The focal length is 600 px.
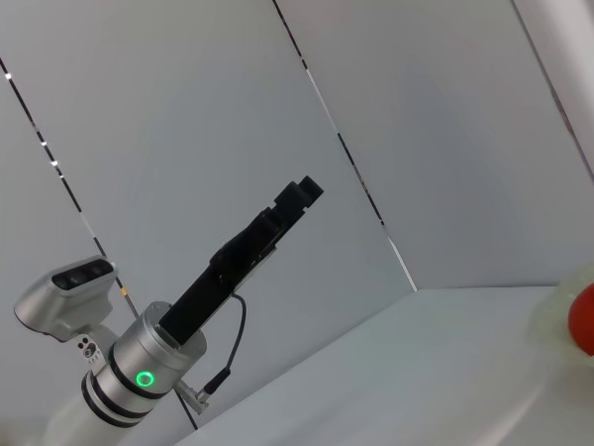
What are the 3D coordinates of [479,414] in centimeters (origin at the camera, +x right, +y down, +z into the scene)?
(15.5, 16.3, 51.1)

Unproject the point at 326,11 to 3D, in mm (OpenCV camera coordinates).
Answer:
(40, -288, 826)

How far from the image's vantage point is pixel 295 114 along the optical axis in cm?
91.3

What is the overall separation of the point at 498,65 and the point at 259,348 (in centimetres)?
51.3

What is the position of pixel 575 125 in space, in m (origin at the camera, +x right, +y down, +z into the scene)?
(0.270, -0.095, 0.588)

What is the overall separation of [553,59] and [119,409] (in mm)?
497

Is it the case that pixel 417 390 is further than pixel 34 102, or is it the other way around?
pixel 34 102

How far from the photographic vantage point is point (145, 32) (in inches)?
33.45

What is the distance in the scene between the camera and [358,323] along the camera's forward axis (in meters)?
0.942

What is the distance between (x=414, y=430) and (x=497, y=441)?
0.094 m

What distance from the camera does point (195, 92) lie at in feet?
2.855

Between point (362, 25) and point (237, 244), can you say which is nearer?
point (237, 244)

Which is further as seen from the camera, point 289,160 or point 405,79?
point 289,160

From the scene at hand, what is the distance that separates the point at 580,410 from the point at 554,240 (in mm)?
272

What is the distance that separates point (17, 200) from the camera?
2.609ft

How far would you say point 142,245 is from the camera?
0.846 m

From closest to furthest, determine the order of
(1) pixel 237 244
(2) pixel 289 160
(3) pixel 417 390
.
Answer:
1. (1) pixel 237 244
2. (3) pixel 417 390
3. (2) pixel 289 160

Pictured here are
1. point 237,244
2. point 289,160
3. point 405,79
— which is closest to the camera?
point 237,244

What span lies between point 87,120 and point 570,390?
0.670 meters

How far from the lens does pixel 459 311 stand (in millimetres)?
782

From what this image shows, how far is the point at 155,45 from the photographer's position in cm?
85.4

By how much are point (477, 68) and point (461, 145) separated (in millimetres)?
103

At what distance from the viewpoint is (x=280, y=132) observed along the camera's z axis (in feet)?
2.975
